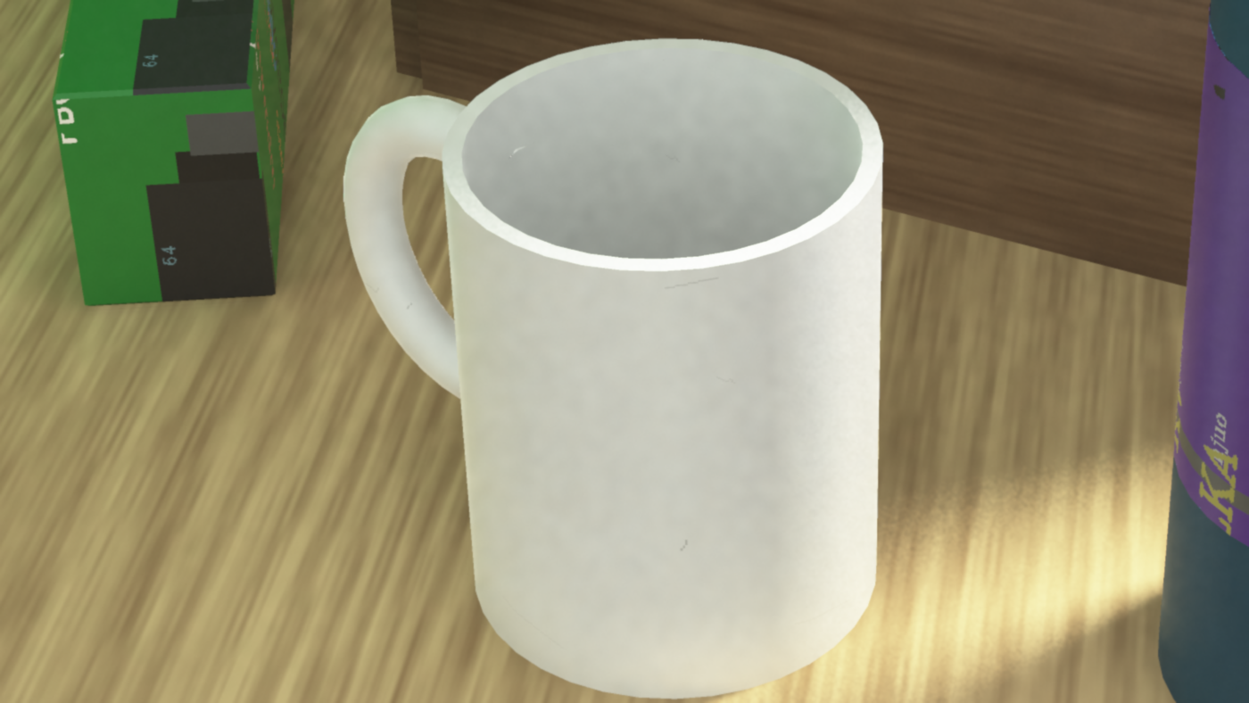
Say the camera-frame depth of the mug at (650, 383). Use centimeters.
~46.9 cm
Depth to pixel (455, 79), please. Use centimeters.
~65.6 cm
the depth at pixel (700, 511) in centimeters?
~48.3 cm
